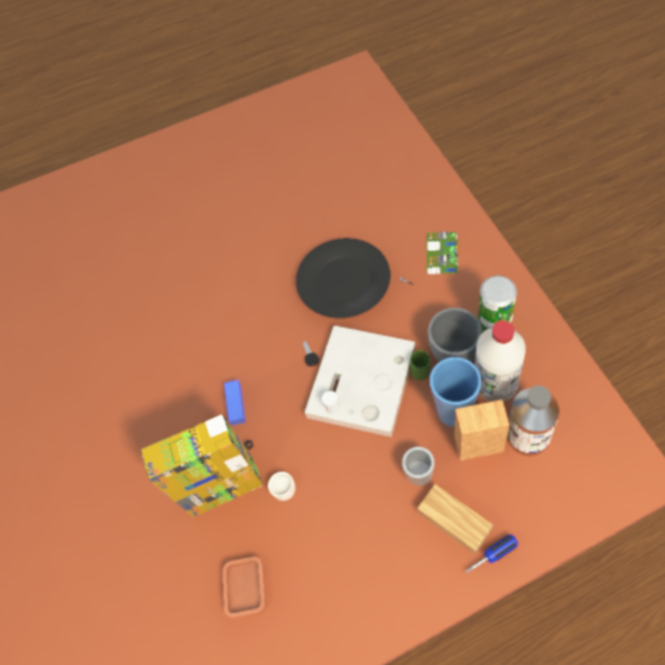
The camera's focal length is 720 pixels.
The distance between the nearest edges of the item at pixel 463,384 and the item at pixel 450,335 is 2.7 centimetres.
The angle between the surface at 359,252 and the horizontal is 18 deg.
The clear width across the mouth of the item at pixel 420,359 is 2.9 centimetres.
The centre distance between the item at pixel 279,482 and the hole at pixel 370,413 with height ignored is 16.5 centimetres.
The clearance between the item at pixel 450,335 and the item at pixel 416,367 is 0.8 centimetres.
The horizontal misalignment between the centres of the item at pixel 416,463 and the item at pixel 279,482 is 20.0 centimetres.
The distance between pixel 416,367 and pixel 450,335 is 9.6 centimetres.
